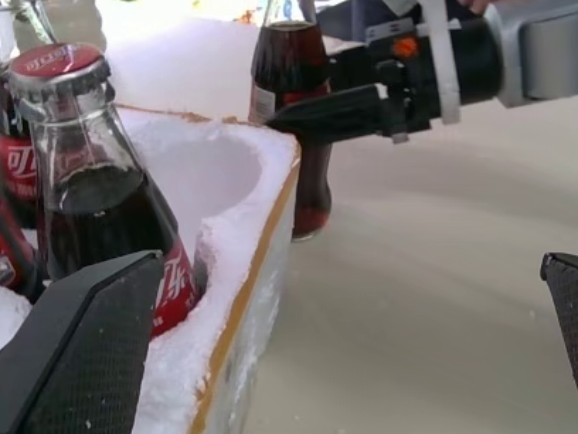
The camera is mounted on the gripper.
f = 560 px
**Question:** In terms of distance to the camera, which is greater: the spot at 284,335 or the spot at 131,50?
**Answer:** The spot at 131,50

**Question:** closer to camera: the crate wall at pixel 233,298 or the spot at 390,275?
**Answer:** The crate wall at pixel 233,298

**Question:** How much distance separates the camera from the spot at 312,202, in cm?
**Answer:** 36.0 centimetres

